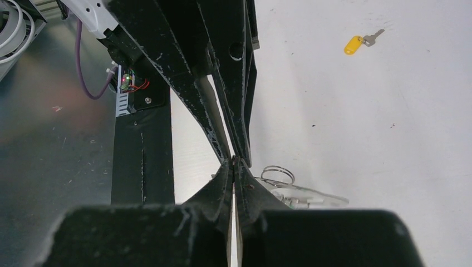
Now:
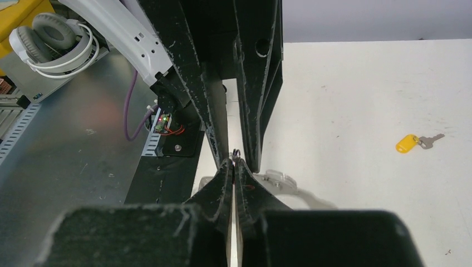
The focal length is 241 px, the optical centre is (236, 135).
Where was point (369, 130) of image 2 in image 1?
[319, 41]
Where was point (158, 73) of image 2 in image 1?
[107, 30]
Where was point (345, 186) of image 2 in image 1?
[306, 95]
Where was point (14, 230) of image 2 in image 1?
[19, 211]
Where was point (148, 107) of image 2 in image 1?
[107, 70]
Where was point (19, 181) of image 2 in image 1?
[3, 170]
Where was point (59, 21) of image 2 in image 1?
out of view
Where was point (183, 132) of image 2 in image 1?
[149, 85]
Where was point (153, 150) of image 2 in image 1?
[126, 109]
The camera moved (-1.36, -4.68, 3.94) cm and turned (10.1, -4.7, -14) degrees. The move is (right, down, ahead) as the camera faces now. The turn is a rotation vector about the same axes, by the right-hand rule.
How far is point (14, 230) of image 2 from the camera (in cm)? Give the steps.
Match in image 1: (19, 211)
Lens distortion: small
Corrected for the turn = (19, 211) rotated by (-10.1, 4.7, 14) degrees = (26, 200)
Parallax in y = 200 - 230 = -30 px
Pixels from centre = 200 - 135 = 65 px
Depth = (focal length * move down - pixels from centre * move ahead) / parallax = (241 * (-4.68) - 65 * 3.94) / (-30) = (-1127.88 - 256.1) / (-30) = -1383.98 / (-30) = 46.1 cm
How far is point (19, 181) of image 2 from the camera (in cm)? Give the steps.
Match in image 1: (3, 170)
Lens distortion: small
Corrected for the turn = (3, 170) rotated by (-10.1, 4.7, 14) degrees = (28, 157)
Parallax in y = 157 - 181 = -24 px
Pixels from centre = 157 - 135 = 22 px
Depth = (focal length * move down - pixels from centre * move ahead) / parallax = (241 * (-4.68) - 22 * 3.94) / (-24) = (-1127.88 - 86.68) / (-24) = -1214.56 / (-24) = 50.6 cm
